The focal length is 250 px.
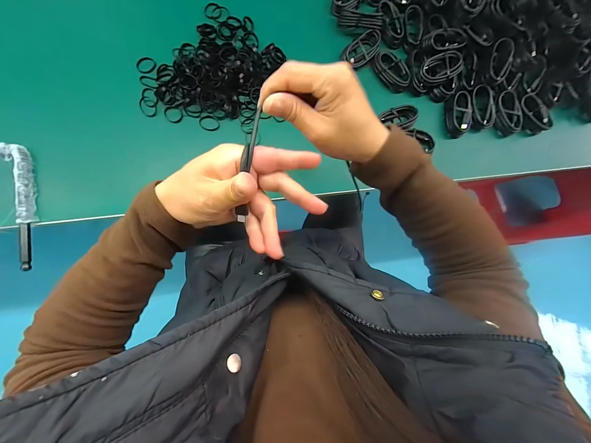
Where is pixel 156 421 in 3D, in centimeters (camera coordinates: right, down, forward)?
(-6.3, 9.1, 11.3)

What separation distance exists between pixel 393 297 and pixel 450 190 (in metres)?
0.13

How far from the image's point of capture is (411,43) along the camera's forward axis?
16.60 inches

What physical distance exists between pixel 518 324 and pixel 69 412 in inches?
13.27

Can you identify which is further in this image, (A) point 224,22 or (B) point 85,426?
(A) point 224,22

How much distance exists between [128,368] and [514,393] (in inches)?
7.97

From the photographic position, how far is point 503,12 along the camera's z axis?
38.3 centimetres

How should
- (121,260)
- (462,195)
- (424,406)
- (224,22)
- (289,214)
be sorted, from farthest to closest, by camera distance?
1. (289,214)
2. (224,22)
3. (462,195)
4. (121,260)
5. (424,406)

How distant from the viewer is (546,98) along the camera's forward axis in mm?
418

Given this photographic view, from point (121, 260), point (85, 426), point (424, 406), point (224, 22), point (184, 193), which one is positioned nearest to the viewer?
point (85, 426)

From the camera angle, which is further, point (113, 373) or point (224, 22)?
point (224, 22)

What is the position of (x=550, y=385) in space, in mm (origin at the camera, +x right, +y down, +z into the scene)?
(144, 93, 141)

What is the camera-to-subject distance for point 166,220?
0.22 m

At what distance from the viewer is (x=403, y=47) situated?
43.6cm

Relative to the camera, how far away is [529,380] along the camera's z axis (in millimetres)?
142

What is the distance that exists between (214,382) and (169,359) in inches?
1.28

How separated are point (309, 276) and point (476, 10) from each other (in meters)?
0.48

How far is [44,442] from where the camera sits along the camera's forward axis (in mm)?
95

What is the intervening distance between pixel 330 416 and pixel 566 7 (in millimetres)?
657

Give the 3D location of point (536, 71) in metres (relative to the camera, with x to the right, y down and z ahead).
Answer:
(0.401, -0.250, 0.416)

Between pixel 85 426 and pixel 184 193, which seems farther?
pixel 184 193

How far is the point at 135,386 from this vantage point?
0.372 ft

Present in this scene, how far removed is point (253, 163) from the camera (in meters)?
0.21
